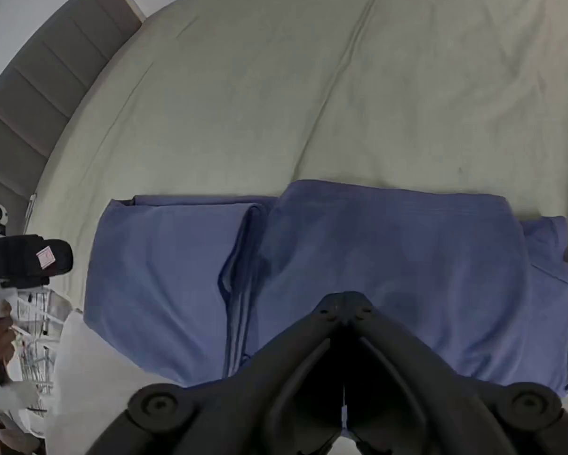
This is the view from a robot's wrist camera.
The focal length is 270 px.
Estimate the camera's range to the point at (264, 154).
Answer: I'd estimate 0.250 metres.
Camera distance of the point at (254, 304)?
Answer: 0.186 metres from the camera.
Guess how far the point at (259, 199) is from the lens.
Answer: The camera is 0.232 metres from the point at (259, 199).
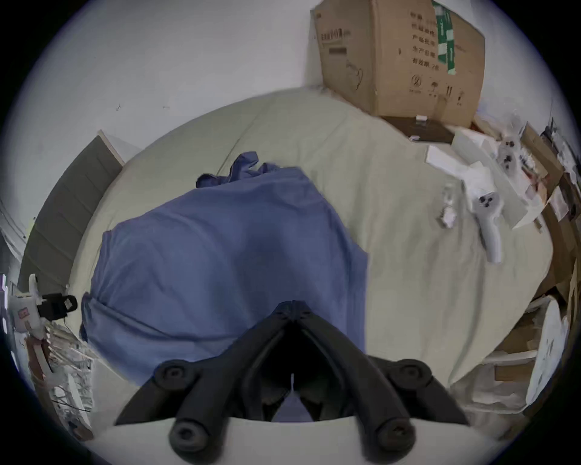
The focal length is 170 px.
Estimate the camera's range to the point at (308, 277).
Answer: I'd estimate 0.177 metres.
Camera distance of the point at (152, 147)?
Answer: 0.707 metres from the camera.
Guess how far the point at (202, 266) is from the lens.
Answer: The camera is 0.203 metres from the point at (202, 266).
